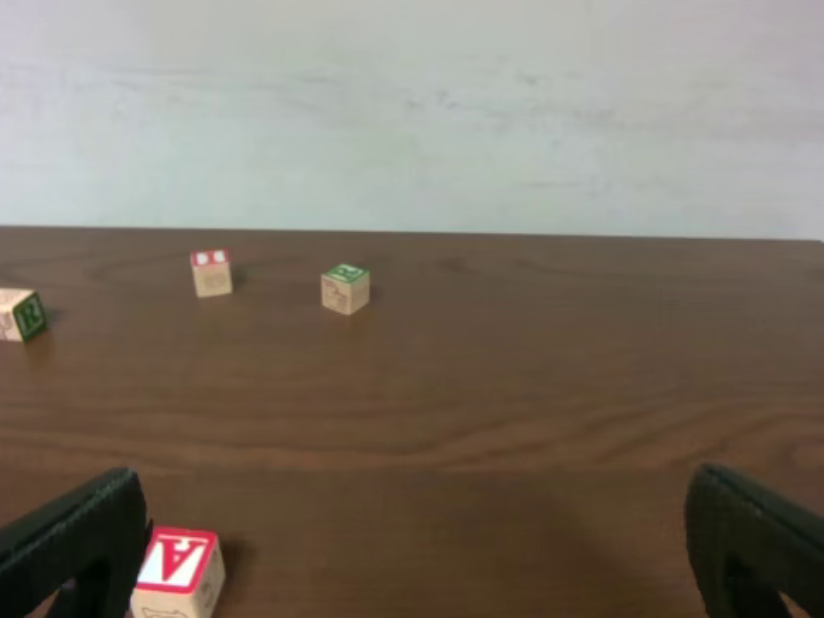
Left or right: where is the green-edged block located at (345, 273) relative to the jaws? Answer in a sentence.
From the hand's current position, the green-edged block located at (345, 273) is to the left.

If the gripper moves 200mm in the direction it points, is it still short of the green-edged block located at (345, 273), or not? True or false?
true

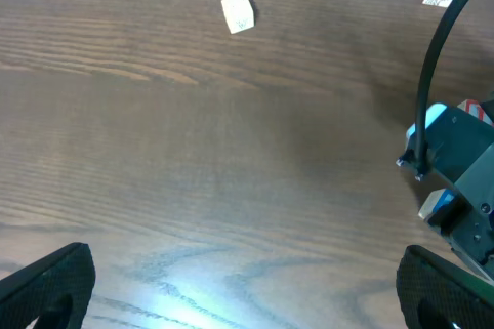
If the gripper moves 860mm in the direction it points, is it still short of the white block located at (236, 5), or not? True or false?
false

